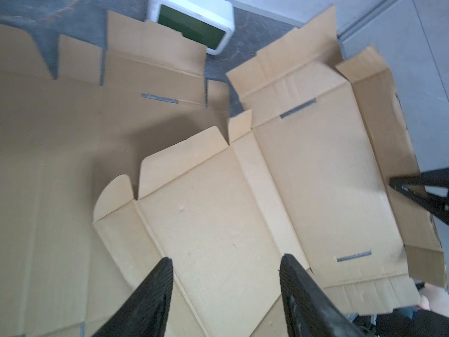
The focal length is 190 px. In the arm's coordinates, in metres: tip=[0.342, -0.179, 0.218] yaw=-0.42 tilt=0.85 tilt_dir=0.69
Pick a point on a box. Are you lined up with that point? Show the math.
Box: at (51, 137)
Spot straight below the gripper: (161, 235)
Gap right in the picture ≈ -0.140 m
Gap up in the picture ≈ 0.112 m
Picture right, in the arm's axes = (cos(yaw), sin(yaw)) = (cos(-0.42), sin(-0.42)) = (0.913, -0.408)
Picture up, in the arm's axes = (-sin(yaw), cos(yaw)) = (0.408, 0.913)
Move = gap right × picture right + gap up × picture up = -0.140 × (0.913, -0.408) + 0.112 × (0.408, 0.913) = (-0.082, 0.159) m
Goal = tip + move = (0.342, -0.179) + (-0.082, 0.159) = (0.260, -0.020) m
Distance to move = √((-0.082)² + 0.159²) = 0.179 m
Lined up (within 0.02 m)? 0.179 ≥ 0.02, so no
